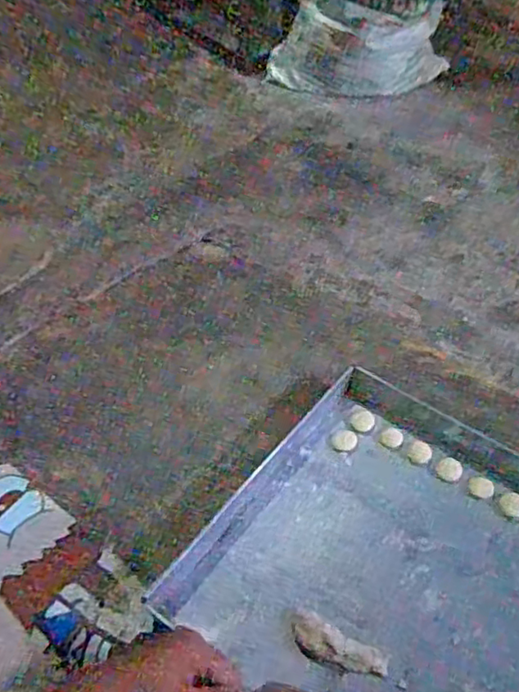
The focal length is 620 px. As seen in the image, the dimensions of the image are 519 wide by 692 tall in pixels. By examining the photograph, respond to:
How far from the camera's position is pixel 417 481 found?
772 mm

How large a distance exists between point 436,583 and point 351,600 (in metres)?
0.102

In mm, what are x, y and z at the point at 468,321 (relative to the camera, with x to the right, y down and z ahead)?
(343, -38, 981)

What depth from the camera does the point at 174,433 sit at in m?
0.860

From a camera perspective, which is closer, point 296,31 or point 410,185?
point 410,185

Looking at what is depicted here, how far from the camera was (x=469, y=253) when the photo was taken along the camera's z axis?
1084 mm

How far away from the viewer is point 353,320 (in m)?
0.978

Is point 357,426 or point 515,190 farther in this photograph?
point 515,190

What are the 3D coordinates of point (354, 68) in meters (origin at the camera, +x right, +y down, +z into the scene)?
(0.215, -0.604, 1.373)

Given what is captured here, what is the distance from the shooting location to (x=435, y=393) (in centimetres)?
86.7

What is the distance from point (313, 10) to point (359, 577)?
3.873ft

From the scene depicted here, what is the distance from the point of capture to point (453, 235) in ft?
3.683

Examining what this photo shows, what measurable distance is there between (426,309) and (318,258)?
0.698ft

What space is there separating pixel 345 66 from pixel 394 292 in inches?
24.55

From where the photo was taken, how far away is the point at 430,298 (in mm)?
1019

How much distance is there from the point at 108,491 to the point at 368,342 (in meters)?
0.432

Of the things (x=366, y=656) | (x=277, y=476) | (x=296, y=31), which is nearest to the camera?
(x=366, y=656)

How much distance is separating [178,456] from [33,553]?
203 millimetres

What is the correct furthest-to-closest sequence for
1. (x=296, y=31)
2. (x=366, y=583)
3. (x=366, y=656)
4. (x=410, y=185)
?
(x=296, y=31)
(x=410, y=185)
(x=366, y=583)
(x=366, y=656)

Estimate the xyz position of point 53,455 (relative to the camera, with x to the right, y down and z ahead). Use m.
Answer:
(-0.262, 0.144, 0.829)

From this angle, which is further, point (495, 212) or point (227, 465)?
point (495, 212)

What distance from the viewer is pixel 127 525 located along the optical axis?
76.4 cm

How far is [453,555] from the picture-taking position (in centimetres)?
71.2
